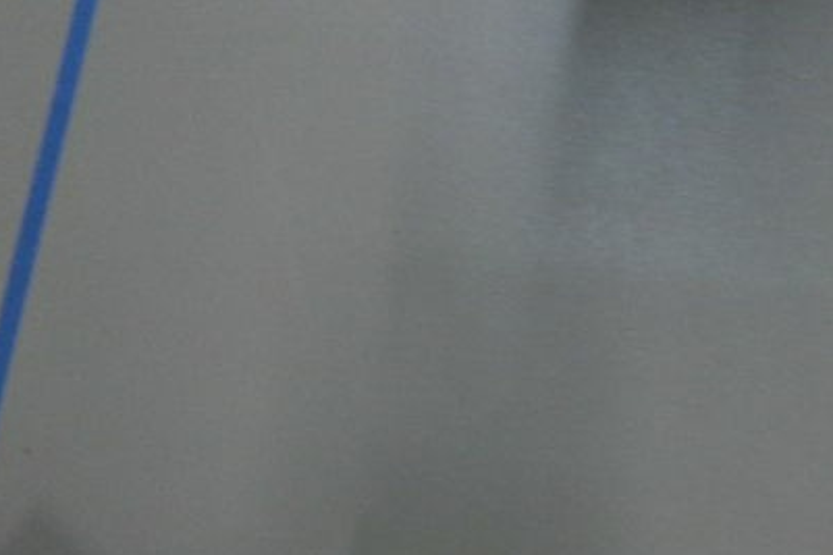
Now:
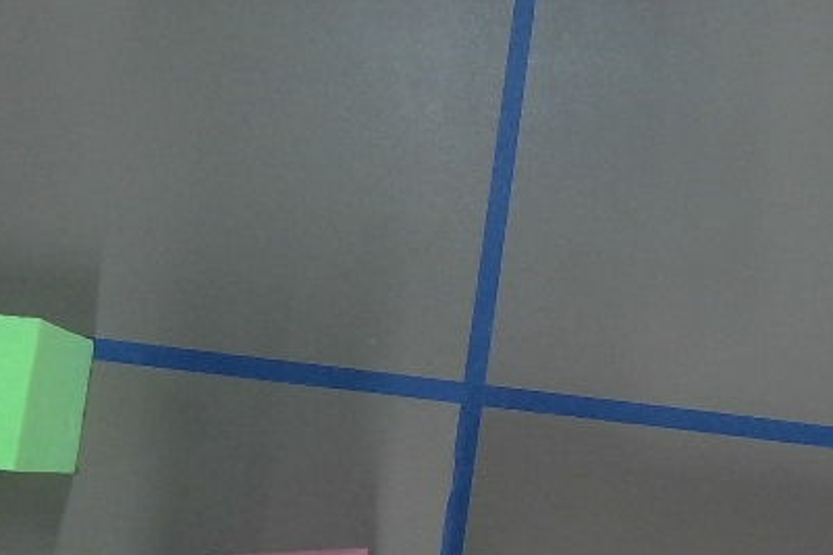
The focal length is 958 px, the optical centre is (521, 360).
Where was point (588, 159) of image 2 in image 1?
out of view
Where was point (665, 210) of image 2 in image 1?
out of view
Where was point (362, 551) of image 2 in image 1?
out of view
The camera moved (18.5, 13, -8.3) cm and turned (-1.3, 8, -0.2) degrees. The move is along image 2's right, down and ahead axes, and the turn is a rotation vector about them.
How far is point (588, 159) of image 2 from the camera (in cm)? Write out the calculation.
In image 1: out of view, so can't triangulate
Depth by eye ≈ 45.7 cm
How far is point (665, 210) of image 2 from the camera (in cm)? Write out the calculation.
In image 1: out of view, so can't triangulate
Depth by eye ≈ 45.6 cm
